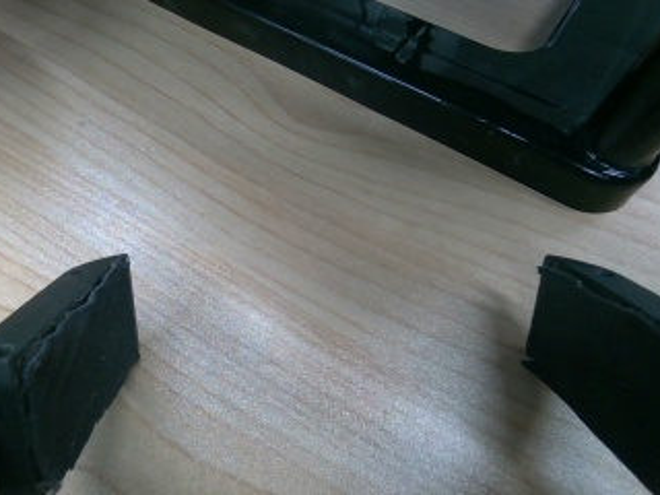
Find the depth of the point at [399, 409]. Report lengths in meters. 0.096 m
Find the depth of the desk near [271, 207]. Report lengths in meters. 0.117 m
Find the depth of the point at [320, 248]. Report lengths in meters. 0.113 m
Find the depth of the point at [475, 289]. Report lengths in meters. 0.110 m
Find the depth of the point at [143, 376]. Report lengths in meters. 0.095 m
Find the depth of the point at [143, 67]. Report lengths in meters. 0.140 m
